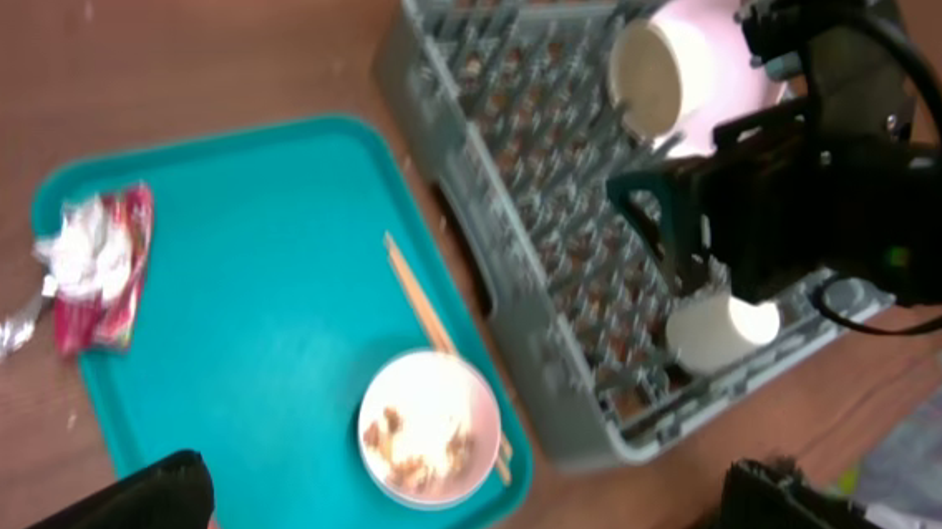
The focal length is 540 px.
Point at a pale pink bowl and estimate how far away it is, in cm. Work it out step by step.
Pixel: (423, 372)
Opposite edges: (359, 430), (500, 430)
Size in the image = 500 - 359 = 141 px
Real size ≈ 11.8 cm
Depth = focal length × real size / size in the image = 540 × 11.8 / 141 = 45.2 cm
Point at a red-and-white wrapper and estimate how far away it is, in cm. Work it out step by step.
Pixel: (95, 256)
Opposite edges: (91, 198), (106, 348)
Size in the image = √((106 - 91)² + (348 - 198)²) = 151 px
Real size ≈ 11.2 cm
Depth = focal length × real size / size in the image = 540 × 11.2 / 151 = 40.1 cm
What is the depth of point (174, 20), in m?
0.522
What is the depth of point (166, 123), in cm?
48.5
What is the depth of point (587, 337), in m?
0.568
